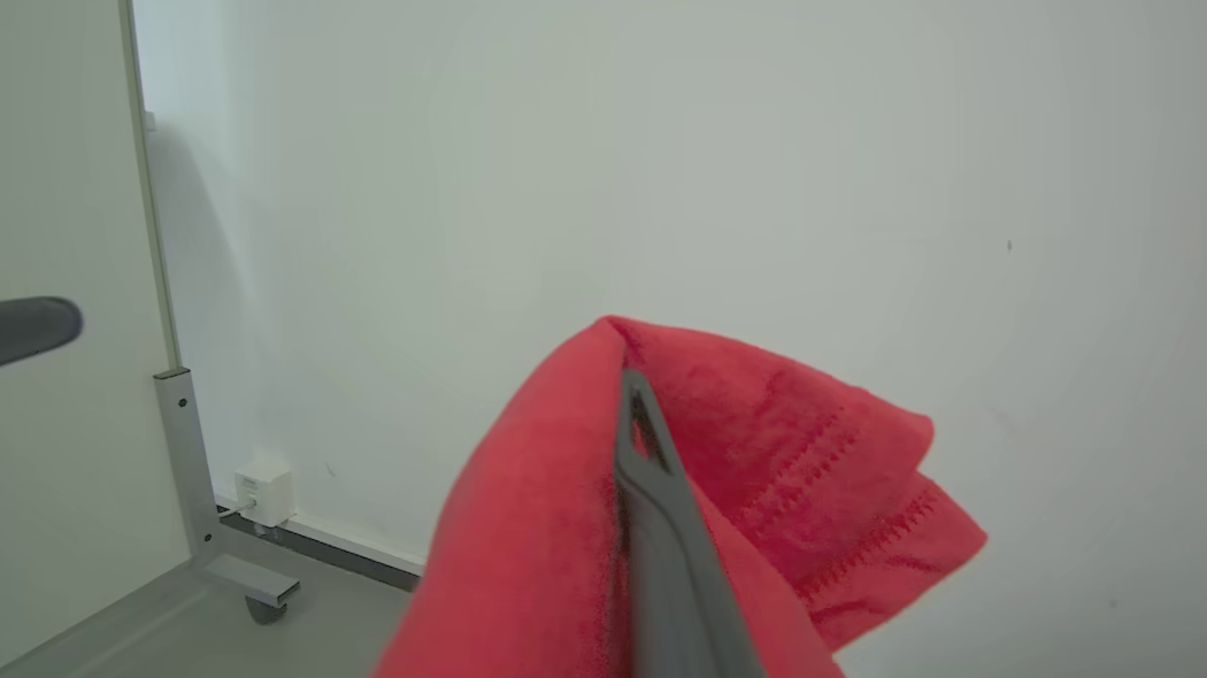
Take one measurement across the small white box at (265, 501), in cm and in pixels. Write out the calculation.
True span ≈ 10.8 cm
Endpoints: (261, 461), (268, 525)
Span in the image = √((268 − 261)² + (525 − 461)²) = 64 px
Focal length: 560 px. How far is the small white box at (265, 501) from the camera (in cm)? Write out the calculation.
Distance from the camera = focal length × true span / span in the image = 560 × 10.8 / 64 = 94.5 cm
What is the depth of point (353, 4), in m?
0.680
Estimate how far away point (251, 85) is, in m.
0.779
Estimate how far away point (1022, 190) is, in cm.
47.2
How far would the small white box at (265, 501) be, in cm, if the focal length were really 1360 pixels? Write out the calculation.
Distance from the camera = focal length × true span / span in the image = 1360 × 10.8 / 64 = 229.5 cm
